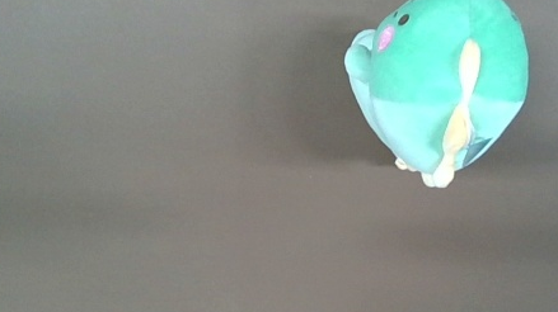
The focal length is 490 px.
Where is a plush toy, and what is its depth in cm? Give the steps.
Position in the image: (437, 78)
Edges: (399, 6), (491, 143)
Apparent size = sqrt((491 - 399)**2 + (143 - 6)**2) = 165 px
Physical size ~ 10.5 cm
Distance from the camera = focal length * physical size / apparent size = 490 * 10.5 / 165 = 31.2 cm
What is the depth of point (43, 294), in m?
0.545
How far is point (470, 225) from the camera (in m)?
0.511
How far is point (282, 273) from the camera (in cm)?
53.2
